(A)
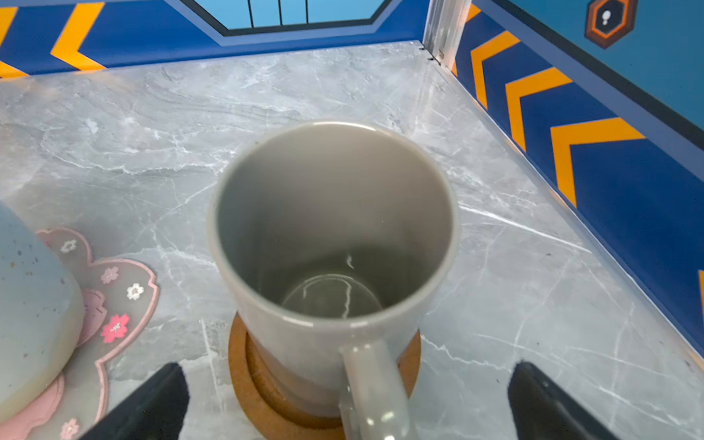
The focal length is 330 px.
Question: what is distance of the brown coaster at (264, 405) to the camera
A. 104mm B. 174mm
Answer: B

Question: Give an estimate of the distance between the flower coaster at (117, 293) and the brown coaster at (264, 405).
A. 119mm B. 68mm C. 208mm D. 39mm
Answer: A

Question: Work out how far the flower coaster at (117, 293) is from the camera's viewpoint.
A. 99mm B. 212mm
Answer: B

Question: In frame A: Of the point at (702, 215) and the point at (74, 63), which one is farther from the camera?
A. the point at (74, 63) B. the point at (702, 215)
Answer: A

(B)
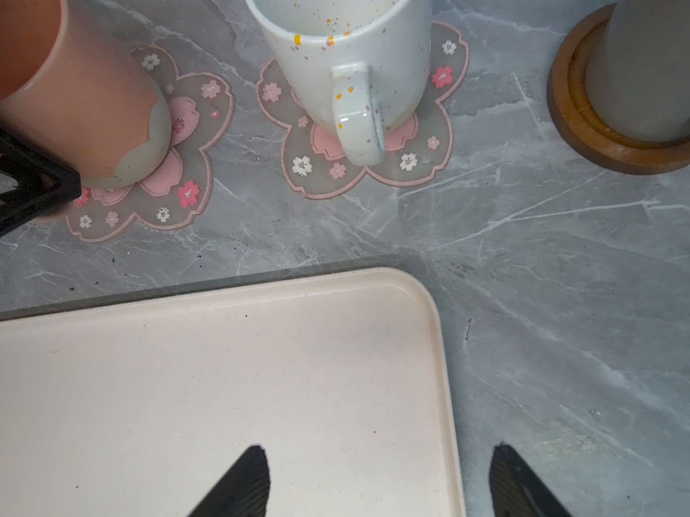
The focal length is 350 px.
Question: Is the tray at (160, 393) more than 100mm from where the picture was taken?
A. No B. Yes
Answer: B

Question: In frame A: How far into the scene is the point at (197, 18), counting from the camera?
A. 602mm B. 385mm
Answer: B

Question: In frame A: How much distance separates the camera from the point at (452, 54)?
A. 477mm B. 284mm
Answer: A

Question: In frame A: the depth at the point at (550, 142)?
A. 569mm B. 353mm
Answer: B

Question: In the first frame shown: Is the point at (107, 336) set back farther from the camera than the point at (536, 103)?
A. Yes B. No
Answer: B

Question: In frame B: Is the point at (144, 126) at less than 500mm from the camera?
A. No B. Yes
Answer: B

